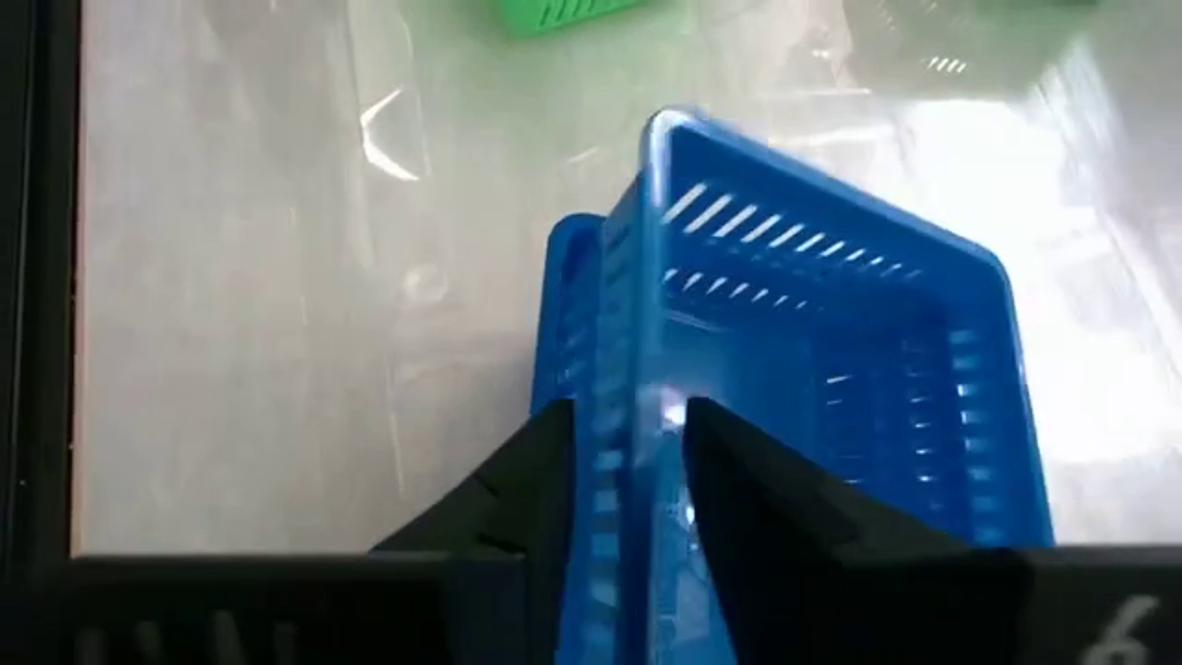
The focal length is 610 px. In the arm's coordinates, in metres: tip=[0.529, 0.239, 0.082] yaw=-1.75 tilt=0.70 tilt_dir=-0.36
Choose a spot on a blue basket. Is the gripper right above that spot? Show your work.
Blue basket: pixel (758, 292)
Spot straight below the gripper: (648, 435)
Offset right in the picture ≈ 0.045 m
Offset up in the picture ≈ 0.049 m
Picture right, in the arm's axes = (cos(yaw), sin(yaw)) = (cos(-1.75), sin(-1.75)) = (-0.178, -0.984)
Picture up, in the arm's axes = (-sin(yaw), cos(yaw)) = (0.984, -0.178)
Move = offset right × picture right + offset up × picture up = 0.045 × (-0.178, -0.984) + 0.049 × (0.984, -0.178) = (0.040, -0.053) m
New position = tip + move = (0.529, 0.239) + (0.040, -0.053) = (0.569, 0.186) m
Length of the move = √(0.040² + (-0.053)²) = 0.066 m
Lined up (within 0.02 m)? 0.066 ≥ 0.02, so no
